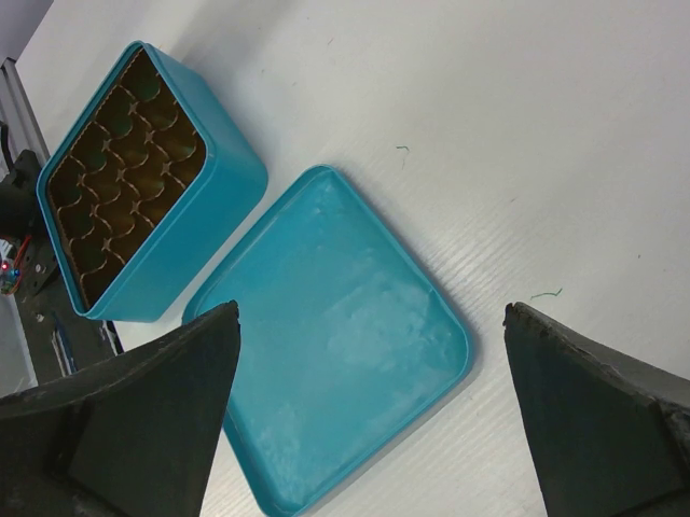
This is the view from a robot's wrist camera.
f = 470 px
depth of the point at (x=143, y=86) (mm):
425
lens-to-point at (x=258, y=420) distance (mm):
336
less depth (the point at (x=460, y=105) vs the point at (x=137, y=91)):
point at (x=460, y=105)
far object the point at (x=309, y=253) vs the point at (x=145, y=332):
point at (x=145, y=332)
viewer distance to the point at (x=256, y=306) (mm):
357
